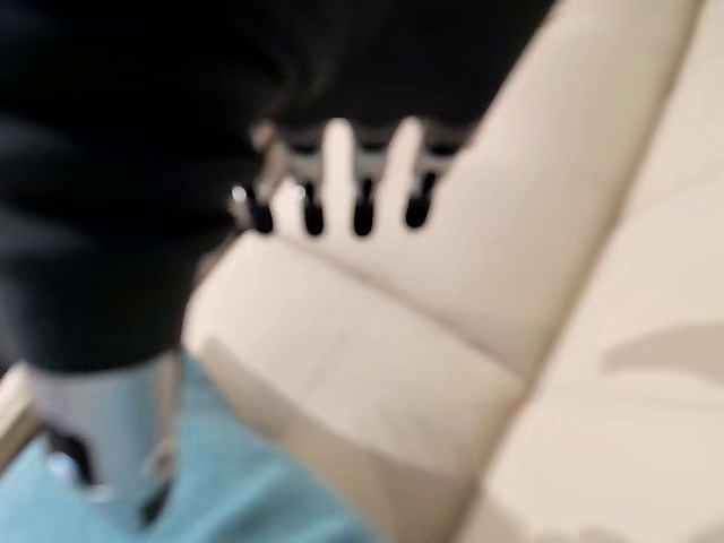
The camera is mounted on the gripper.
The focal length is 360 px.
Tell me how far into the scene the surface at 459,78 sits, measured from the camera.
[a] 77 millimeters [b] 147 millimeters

[a]

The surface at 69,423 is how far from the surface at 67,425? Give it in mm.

1 millimeter

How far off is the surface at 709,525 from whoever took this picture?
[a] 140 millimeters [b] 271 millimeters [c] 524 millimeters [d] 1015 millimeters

[a]

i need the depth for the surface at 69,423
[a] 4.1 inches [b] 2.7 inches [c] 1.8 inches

[b]

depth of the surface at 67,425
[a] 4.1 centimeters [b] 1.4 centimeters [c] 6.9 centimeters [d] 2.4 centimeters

[c]

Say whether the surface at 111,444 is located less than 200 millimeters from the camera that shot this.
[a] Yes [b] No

[a]

